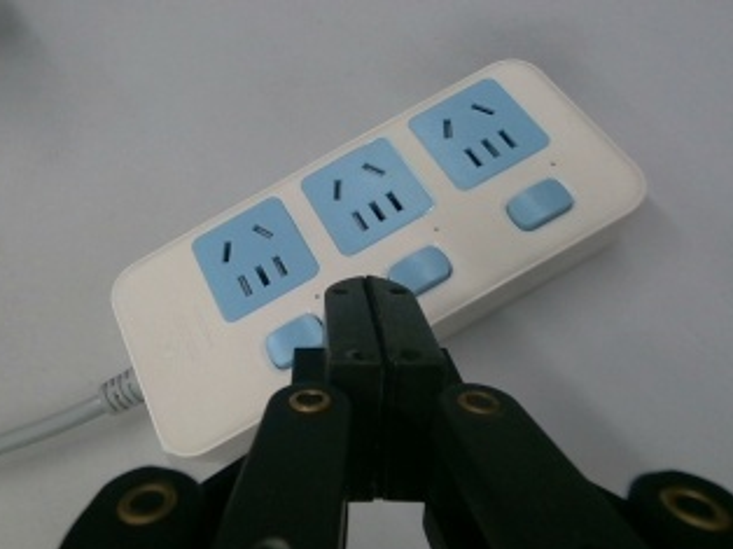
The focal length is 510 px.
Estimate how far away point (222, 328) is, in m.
0.16
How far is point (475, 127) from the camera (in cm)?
16.8
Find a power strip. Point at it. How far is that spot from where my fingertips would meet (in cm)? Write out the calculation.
Where the fingertips would meet: pixel (352, 309), depth ≈ 11.2 cm
Power strip: pixel (475, 192), depth ≈ 15.9 cm
Forward = object depth − fingertip depth = 15.9 − 11.2 = 4.7 cm
Right of the fingertips ≈ 4.2 cm
Down from the fingertips ≈ -3.4 cm
Straight-line distance = √(forward² + right² + down²) = √(4.7² + 4.2² + (-3.4)²) = 7.2 cm
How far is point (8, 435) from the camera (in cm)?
17.4
